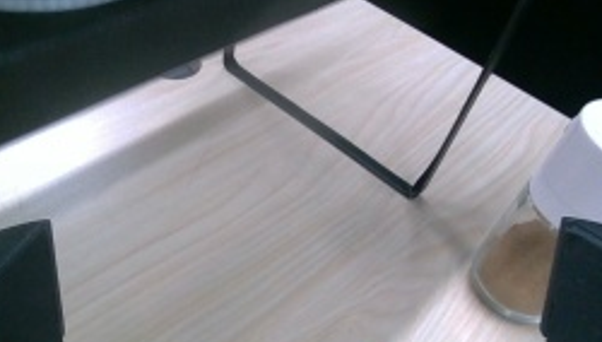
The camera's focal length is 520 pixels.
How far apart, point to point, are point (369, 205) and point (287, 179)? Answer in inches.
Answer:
around 2.2 inches
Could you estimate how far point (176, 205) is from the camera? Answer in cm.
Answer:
around 31.7 centimeters
